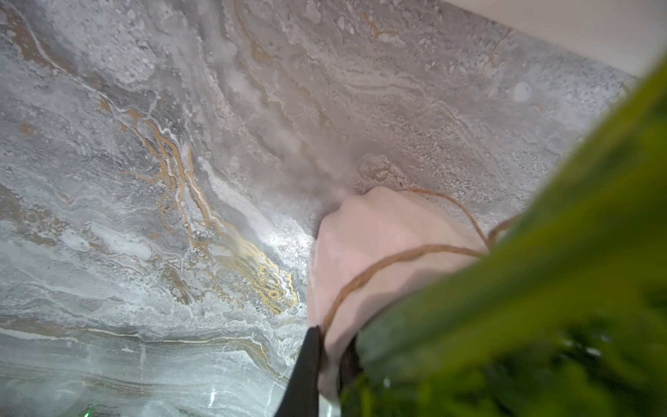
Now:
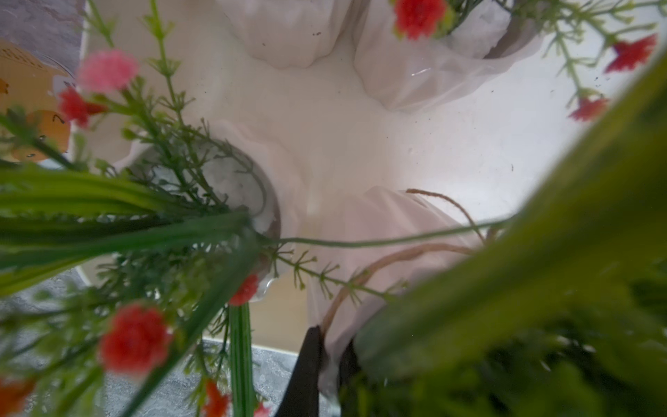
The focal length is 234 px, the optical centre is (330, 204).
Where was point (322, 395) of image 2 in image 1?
moved
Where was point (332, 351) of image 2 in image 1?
moved
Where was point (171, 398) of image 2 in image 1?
[105, 183]
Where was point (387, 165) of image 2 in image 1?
out of view
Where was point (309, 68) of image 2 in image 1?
out of view
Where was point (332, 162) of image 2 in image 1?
out of view
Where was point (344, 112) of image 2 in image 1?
out of view
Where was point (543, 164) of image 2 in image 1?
out of view
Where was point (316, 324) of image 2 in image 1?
on the gripper
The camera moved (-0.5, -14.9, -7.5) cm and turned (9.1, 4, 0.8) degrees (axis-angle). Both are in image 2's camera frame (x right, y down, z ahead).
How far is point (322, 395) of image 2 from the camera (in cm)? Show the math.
Same point in image 1: it moved, so can't triangulate
Estimated depth ~ 8.5 cm
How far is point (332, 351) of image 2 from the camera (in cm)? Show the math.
Same point in image 1: it moved, so can't triangulate
Estimated depth ~ 8.4 cm
